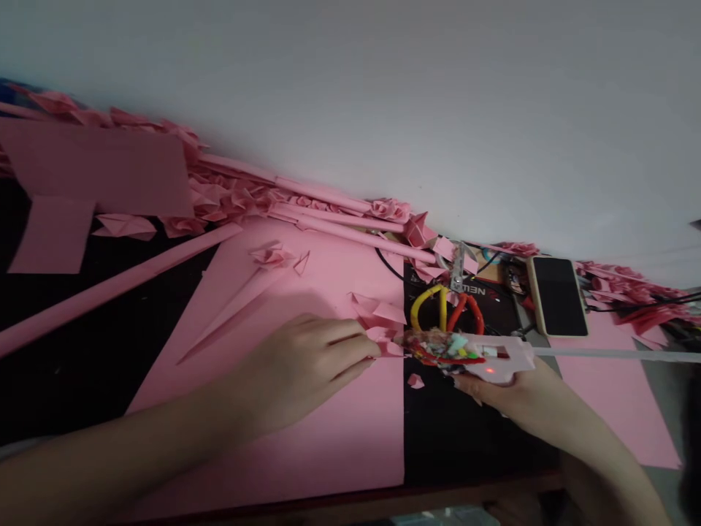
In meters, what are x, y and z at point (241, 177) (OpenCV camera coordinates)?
(-0.110, -0.116, 0.242)

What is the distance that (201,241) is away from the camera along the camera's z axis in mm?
229

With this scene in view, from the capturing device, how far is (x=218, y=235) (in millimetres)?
241

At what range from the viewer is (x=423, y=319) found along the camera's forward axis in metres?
0.305

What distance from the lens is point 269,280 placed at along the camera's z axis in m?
0.241

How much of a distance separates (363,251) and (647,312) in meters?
0.615

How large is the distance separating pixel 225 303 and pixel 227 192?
0.467 ft

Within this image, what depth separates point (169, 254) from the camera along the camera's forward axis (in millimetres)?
213

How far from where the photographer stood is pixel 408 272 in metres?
0.320

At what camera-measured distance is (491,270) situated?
1.303ft

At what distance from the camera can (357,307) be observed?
0.854 ft

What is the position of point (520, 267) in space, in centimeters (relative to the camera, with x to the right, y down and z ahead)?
(29.9, 1.1, 38.7)

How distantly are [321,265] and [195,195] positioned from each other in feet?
0.484

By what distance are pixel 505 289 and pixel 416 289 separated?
18.2cm

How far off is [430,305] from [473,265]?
4.74 inches

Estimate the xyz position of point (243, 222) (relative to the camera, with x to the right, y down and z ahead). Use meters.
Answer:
(-0.117, -0.060, 0.261)

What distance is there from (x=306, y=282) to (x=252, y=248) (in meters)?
0.077

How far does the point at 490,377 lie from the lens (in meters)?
0.188
